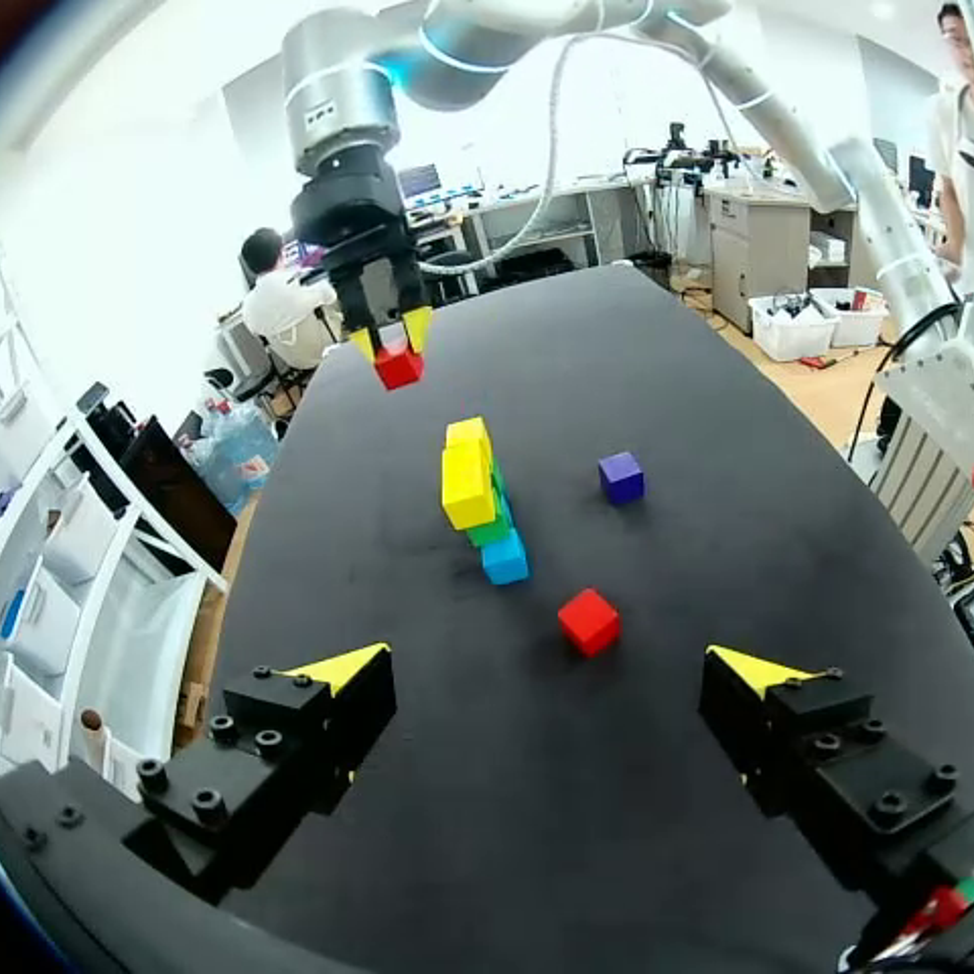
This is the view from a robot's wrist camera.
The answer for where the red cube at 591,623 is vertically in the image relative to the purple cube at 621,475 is down.
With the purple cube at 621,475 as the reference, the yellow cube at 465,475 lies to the left in the picture.
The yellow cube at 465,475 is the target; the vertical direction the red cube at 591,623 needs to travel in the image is up.
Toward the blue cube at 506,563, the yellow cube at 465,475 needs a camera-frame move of 3 cm right, 7 cm down and 2 cm forward.
